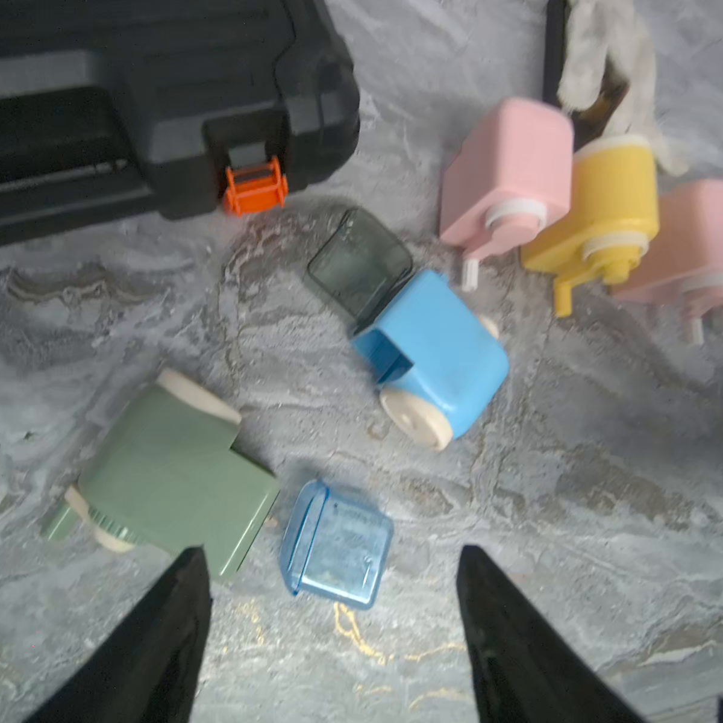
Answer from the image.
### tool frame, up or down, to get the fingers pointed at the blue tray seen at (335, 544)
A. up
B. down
B

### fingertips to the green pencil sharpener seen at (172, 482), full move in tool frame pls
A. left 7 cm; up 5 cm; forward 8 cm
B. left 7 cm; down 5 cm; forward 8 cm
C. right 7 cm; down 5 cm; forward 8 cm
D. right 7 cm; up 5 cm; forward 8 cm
B

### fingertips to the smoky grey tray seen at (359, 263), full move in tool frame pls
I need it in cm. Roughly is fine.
Right 2 cm; up 1 cm; forward 22 cm

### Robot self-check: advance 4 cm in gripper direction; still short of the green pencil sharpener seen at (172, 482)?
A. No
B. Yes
B

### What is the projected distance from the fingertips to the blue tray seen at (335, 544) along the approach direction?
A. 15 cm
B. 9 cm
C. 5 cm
B

